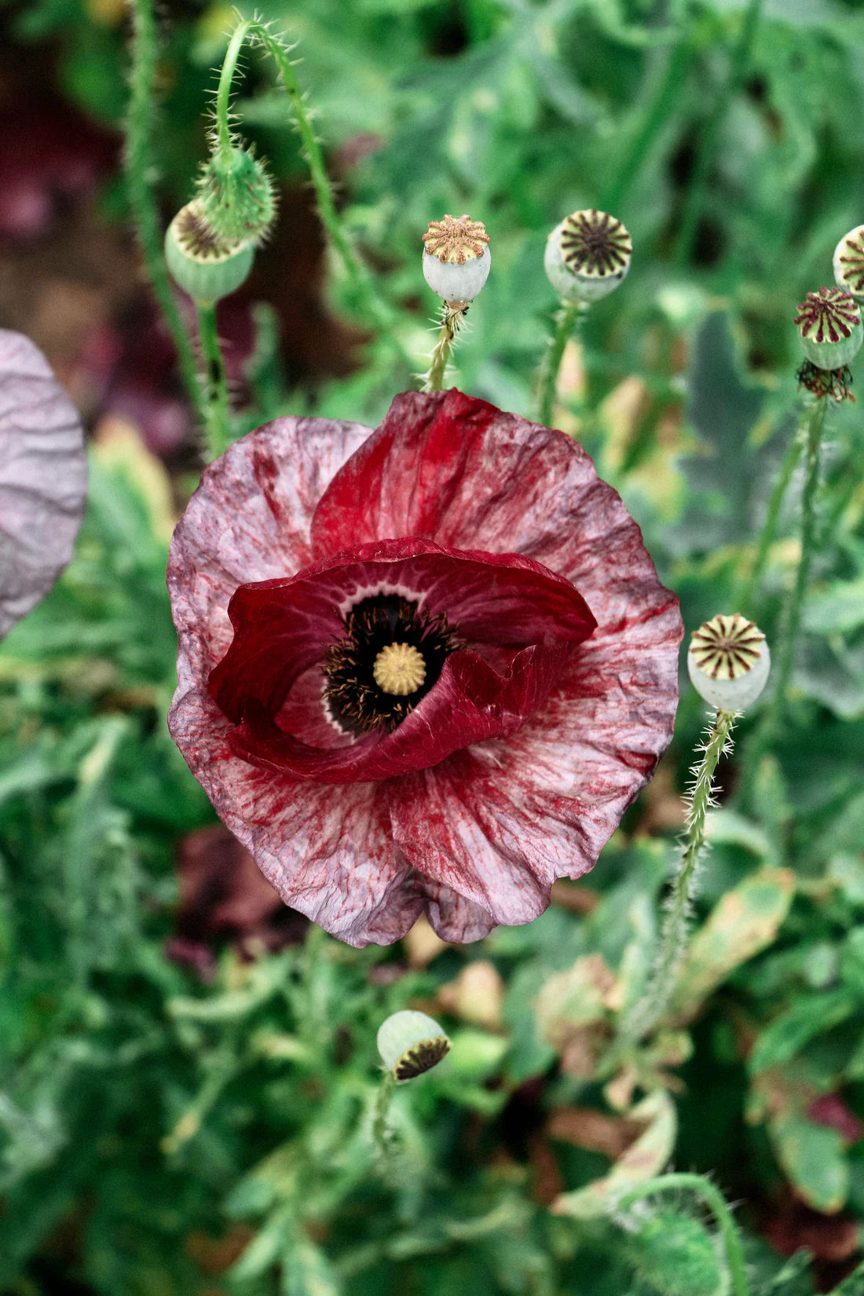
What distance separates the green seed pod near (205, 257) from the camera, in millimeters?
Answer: 287
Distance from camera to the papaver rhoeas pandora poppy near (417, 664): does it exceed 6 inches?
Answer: yes
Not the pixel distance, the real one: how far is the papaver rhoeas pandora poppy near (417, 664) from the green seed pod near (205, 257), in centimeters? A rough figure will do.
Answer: 7
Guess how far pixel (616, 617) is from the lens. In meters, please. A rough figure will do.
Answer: 0.27
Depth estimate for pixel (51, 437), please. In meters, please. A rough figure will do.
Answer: 0.30
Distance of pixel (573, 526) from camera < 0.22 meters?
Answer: no
